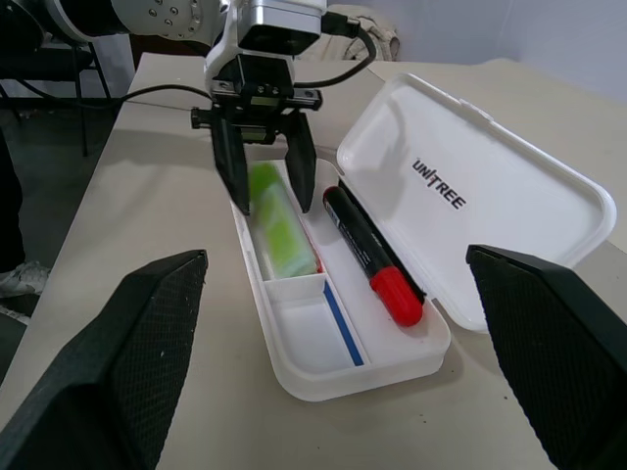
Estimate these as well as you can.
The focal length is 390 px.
How far apart, point to point, are the surface at column 294, row 83 and the surface at column 408, row 313? Reply in plain English. Best guess: 176 mm.
How far apart, point to point, are the surface at column 538, row 433 and the surface at column 330, row 424? Reply in plain English. Best guess: 107 mm.
How far apart, point to point, are the surface at column 231, row 171 and the surface at column 249, row 402? Reply in plain English. Best guess: 136 mm.
How far does the camera sit from the surface at column 231, row 171? Reply in plain English. Somewhere near 241 mm.
